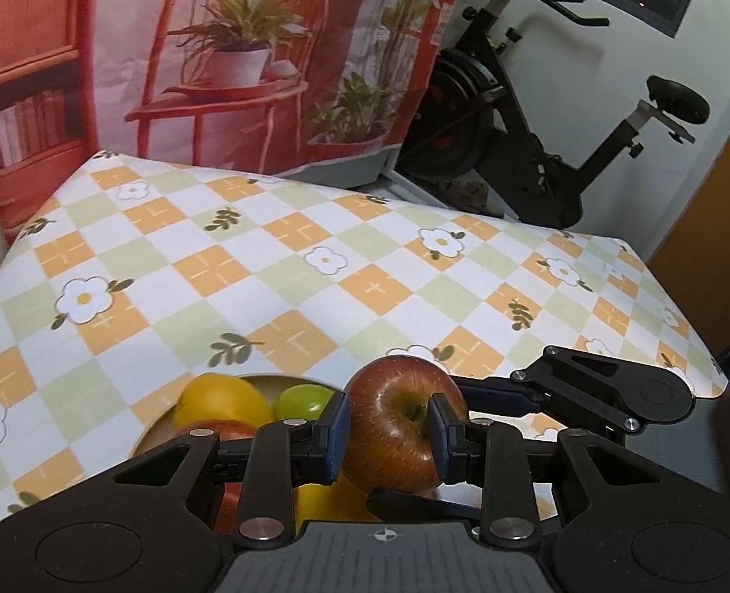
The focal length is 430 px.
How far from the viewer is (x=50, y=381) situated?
0.250 meters

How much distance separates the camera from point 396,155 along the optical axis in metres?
1.459

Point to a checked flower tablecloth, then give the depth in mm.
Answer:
[338, 283], 407 mm

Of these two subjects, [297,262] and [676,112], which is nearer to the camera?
[297,262]

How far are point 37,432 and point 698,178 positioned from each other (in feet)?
5.582

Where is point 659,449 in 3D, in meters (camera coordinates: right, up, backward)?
(0.128, -0.067, -0.145)

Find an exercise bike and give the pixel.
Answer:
[537,136]

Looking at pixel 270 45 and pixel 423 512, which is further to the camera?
pixel 270 45

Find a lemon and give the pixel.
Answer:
(222, 403)

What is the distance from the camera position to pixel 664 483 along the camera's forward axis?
0.060 metres

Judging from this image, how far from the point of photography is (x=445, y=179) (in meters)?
1.490

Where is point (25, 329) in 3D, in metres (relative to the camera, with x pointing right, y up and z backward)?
(-0.285, -0.025, -0.271)

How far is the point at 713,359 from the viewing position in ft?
1.604

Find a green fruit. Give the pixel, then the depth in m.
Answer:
(304, 401), 0.254 m

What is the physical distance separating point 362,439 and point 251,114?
2.922 feet

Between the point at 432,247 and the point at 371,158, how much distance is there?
94.1cm

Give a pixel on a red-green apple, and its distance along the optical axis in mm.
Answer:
[395,434], 155 mm

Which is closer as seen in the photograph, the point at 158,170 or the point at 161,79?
the point at 158,170

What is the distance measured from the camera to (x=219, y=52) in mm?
699

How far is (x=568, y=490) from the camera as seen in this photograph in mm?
76

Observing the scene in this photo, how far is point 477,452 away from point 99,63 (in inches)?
29.97

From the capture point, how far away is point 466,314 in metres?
0.422
